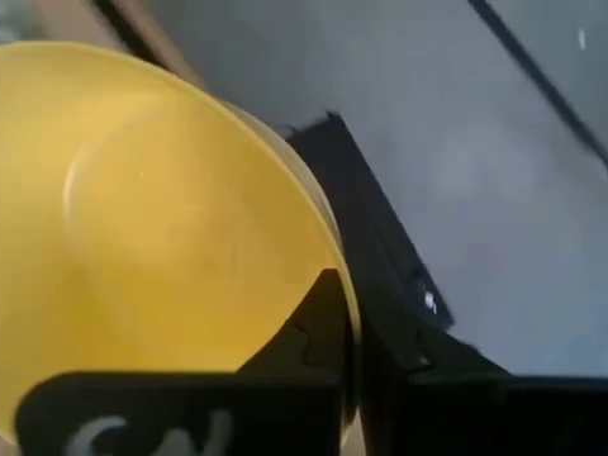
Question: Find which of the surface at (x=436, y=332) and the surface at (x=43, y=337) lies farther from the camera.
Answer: the surface at (x=43, y=337)

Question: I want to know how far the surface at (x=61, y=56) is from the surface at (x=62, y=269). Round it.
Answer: 3 inches

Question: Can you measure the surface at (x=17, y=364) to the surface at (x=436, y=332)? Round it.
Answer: 5 inches

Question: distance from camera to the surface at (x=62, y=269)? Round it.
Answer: 6 inches

